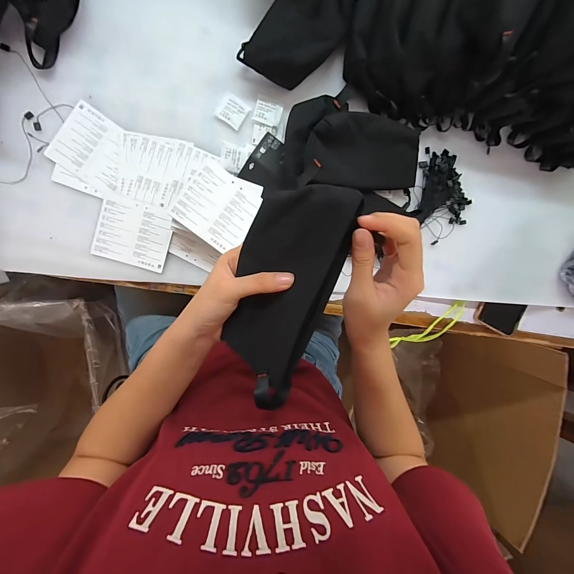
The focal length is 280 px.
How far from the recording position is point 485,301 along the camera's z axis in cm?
46.5

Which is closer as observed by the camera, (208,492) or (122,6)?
(208,492)

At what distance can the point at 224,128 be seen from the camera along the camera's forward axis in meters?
0.405

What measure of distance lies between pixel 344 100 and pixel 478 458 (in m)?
1.135

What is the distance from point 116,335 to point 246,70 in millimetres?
574

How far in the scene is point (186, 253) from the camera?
16.15 inches

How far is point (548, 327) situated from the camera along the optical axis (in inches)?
20.30

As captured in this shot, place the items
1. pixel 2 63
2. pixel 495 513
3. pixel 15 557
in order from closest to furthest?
pixel 15 557 → pixel 2 63 → pixel 495 513

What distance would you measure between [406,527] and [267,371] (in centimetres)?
16.4

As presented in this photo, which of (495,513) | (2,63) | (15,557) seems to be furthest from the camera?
(495,513)

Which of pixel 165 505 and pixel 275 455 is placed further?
pixel 275 455

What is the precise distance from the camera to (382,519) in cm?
21.1

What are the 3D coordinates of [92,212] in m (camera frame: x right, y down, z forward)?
(-0.275, -0.105, 0.390)

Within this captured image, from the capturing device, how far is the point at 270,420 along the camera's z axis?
0.309 metres

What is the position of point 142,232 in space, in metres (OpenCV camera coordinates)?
(-0.209, -0.079, 0.400)

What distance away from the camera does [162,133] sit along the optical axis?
398mm

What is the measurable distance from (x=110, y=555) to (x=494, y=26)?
0.622 metres

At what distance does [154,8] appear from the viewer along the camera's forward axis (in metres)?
0.386

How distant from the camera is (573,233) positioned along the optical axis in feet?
1.606

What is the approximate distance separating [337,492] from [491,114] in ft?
1.856

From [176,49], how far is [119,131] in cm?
14.4

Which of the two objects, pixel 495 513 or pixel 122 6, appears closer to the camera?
pixel 122 6

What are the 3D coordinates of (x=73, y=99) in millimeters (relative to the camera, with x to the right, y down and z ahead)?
(-293, -258, 379)
